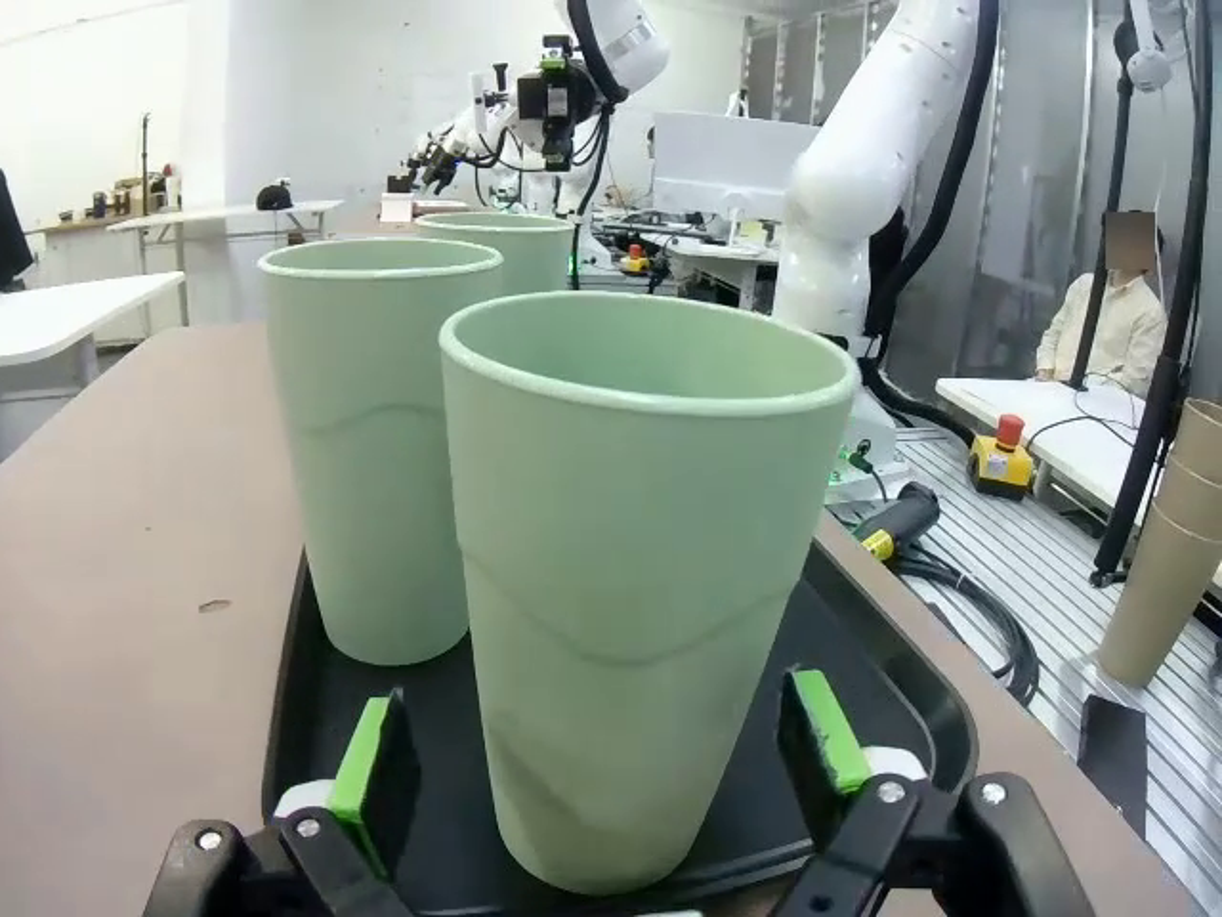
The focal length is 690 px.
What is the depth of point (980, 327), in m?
3.121
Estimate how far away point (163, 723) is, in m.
0.214
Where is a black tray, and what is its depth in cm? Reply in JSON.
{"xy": [455, 870], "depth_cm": 18.1}
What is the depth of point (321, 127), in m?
4.354
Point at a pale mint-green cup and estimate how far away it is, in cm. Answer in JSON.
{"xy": [646, 440], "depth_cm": 10.4}
